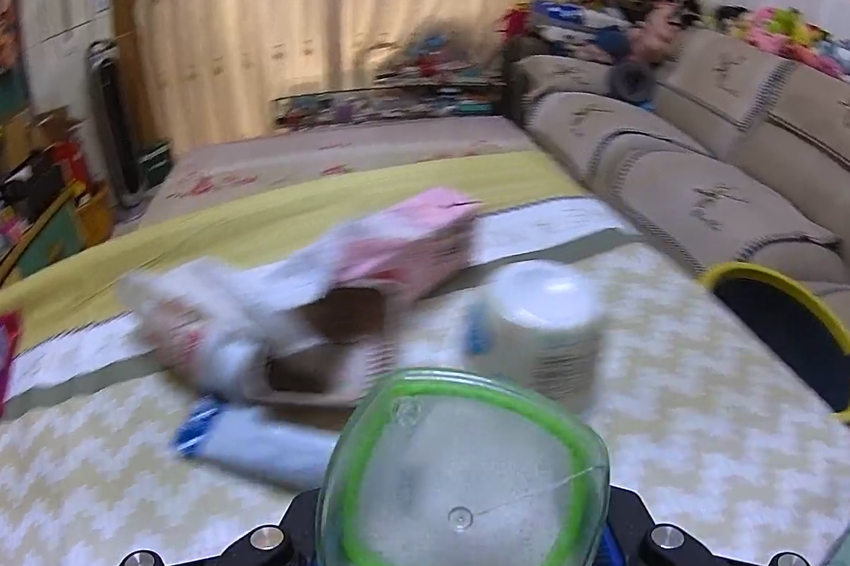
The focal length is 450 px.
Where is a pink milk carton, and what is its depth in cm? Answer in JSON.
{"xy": [421, 245], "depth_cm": 26.6}
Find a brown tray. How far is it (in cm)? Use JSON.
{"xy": [320, 368], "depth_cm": 21.7}
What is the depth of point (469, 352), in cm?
25.4
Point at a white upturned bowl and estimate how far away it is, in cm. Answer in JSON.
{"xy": [541, 331], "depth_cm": 21.2}
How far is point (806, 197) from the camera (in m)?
1.18
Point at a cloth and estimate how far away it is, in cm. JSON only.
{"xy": [204, 331], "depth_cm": 20.8}
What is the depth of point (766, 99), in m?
1.32
